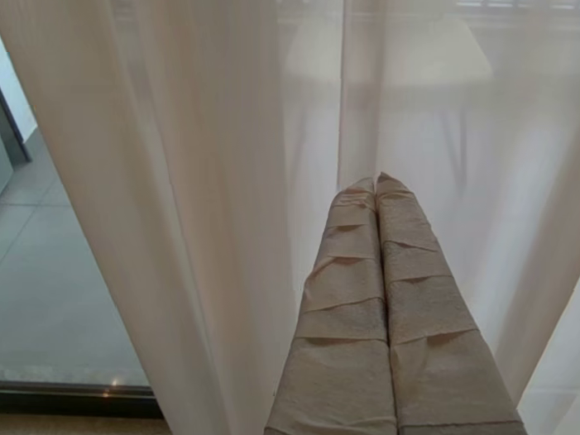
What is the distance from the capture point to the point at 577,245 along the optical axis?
585 millimetres

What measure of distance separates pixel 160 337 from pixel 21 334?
806 mm

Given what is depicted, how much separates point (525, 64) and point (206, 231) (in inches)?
14.63

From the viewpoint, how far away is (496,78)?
497 mm

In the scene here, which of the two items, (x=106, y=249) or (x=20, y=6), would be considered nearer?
(x=20, y=6)

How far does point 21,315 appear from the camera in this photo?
4.607ft

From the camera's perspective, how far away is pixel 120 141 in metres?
0.535

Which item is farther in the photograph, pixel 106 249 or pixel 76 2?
pixel 106 249

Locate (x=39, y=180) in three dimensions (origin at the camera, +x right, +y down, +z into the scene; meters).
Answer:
(-0.783, -0.114, 1.744)

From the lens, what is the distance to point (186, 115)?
0.512 meters

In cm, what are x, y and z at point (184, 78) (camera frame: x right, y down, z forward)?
(-9.3, -12.3, 48.8)

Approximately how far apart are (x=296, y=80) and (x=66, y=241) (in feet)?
4.095

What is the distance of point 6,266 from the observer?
151.7cm

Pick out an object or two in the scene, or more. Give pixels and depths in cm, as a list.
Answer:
- sheer curtain (196,169): 55.3 cm

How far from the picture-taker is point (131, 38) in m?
0.476

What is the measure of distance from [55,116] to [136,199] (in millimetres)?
120

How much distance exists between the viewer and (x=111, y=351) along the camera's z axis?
1.301 meters
